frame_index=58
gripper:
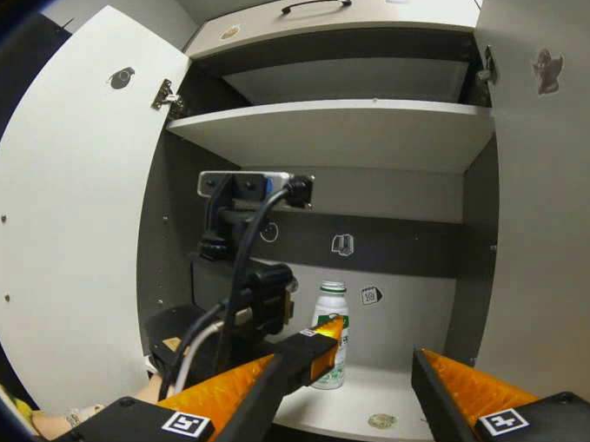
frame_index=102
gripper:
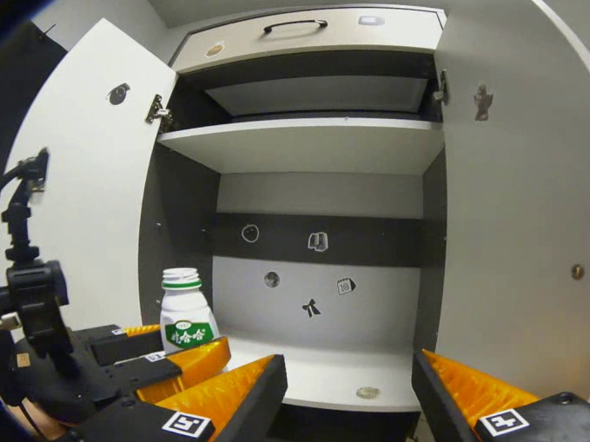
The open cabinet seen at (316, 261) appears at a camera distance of 58.8 centimeters.
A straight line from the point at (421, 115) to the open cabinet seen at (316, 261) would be 43.7 centimeters long.
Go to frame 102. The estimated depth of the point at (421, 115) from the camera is 53.3 centimeters.
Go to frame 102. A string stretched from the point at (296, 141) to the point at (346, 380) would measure 46.4 centimeters.
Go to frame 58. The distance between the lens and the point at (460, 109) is 26.2 centimeters.
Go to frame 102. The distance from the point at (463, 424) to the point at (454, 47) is 39.4 centimeters.
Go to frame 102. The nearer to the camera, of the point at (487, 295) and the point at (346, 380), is the point at (487, 295).
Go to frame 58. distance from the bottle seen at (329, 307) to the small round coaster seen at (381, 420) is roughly 20.1 centimeters
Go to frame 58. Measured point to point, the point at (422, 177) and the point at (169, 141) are 47.0 centimeters apart.
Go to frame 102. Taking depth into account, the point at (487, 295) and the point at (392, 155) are 35.8 centimeters apart.
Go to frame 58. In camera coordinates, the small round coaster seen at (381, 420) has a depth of 26.5 centimeters.
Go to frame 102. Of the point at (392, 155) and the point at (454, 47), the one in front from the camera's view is the point at (454, 47).
